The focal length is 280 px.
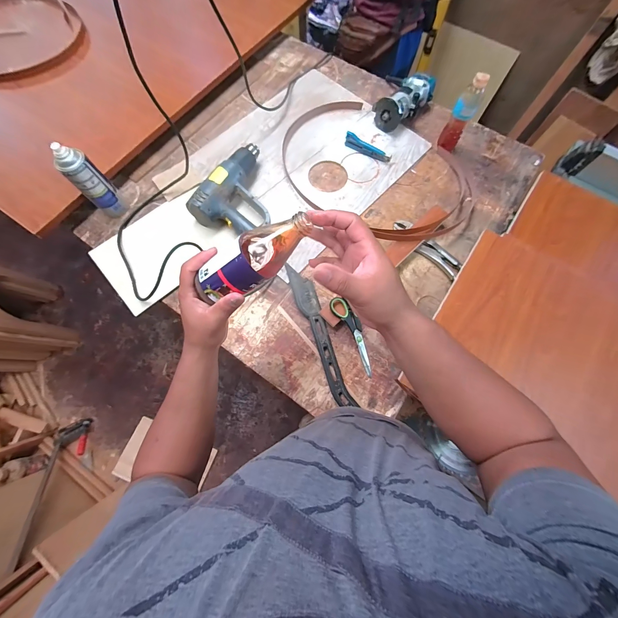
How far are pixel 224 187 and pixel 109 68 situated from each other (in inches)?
24.58

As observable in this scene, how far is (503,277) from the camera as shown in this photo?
0.610 metres

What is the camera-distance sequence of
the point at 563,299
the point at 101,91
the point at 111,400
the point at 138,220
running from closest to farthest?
the point at 563,299 < the point at 138,220 < the point at 101,91 < the point at 111,400

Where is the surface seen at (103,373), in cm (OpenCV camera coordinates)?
(-106.9, 33.7, 143.8)

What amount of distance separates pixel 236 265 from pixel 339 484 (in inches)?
9.96

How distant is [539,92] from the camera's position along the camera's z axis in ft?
4.559

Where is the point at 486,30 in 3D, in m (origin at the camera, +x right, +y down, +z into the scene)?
(0.881, -1.383, 1.368)

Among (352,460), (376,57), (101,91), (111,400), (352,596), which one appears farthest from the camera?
(111,400)

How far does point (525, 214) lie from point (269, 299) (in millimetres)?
685

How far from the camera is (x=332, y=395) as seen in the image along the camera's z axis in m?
0.585

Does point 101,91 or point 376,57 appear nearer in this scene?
point 101,91

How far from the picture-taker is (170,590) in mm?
189

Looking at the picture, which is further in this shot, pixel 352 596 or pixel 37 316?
pixel 37 316

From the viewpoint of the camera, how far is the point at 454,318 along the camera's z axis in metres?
0.582

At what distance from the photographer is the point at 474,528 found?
0.621ft

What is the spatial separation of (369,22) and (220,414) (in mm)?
1751

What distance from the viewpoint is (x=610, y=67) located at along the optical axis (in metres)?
1.193

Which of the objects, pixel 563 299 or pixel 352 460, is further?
pixel 563 299

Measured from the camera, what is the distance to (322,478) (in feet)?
0.878

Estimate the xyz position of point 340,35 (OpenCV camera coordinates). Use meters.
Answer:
(0.125, -1.068, 1.077)

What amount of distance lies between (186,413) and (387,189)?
732 millimetres

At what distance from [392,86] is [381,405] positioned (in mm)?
985

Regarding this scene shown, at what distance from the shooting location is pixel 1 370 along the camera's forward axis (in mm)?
1317
